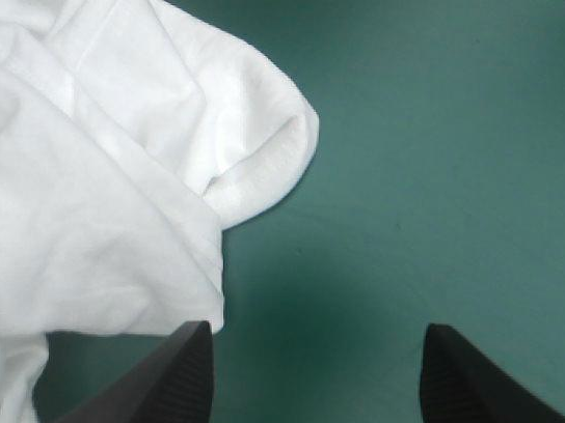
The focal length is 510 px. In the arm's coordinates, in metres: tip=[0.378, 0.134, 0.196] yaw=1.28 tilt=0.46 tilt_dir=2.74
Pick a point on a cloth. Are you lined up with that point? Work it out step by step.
Cloth: pixel (141, 132)
Going straight down, the gripper lands at: (300, 318)
Error right in the image ≈ -0.074 m
Error up in the image ≈ 0.082 m
Image right, in the arm's axes = (cos(yaw), sin(yaw)) = (cos(1.28), sin(1.28)) = (0.287, 0.958)
Image up, in the arm's axes = (-sin(yaw), cos(yaw)) = (-0.958, 0.287)
Move = error right × image right + error up × image up = -0.074 × (0.287, 0.958) + 0.082 × (-0.958, 0.287) = (-0.100, -0.047) m
Goal = tip + move = (0.378, 0.134) + (-0.100, -0.047) = (0.278, 0.087) m
Length of the move = √((-0.100)² + (-0.047)²) = 0.110 m
Lined up (within 0.02 m)? 0.110 ≥ 0.02, so no
